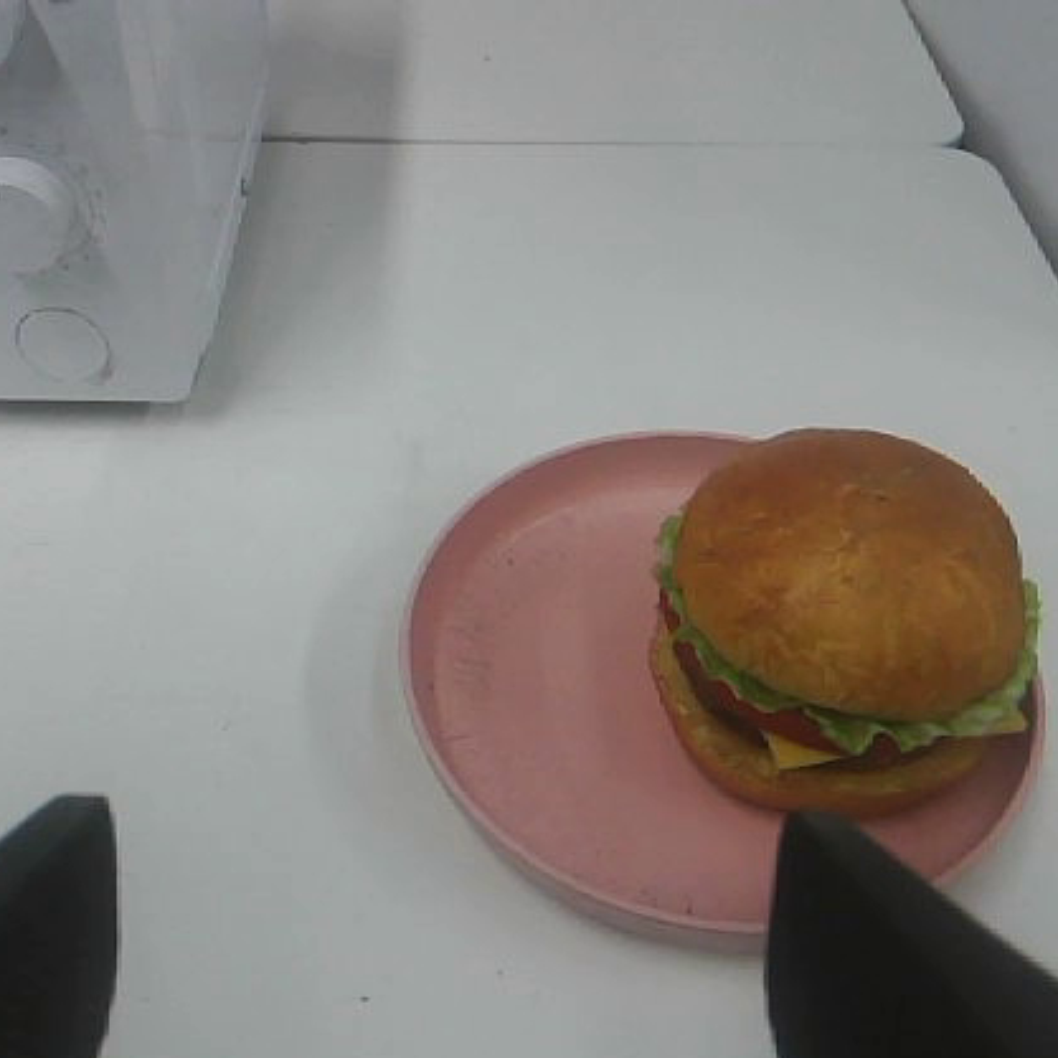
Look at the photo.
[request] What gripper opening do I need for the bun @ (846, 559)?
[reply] 9.6cm
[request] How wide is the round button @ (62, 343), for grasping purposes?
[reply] 3.5cm
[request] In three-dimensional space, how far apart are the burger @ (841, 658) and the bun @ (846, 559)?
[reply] 2.7cm
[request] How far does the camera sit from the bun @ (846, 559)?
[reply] 34.6cm
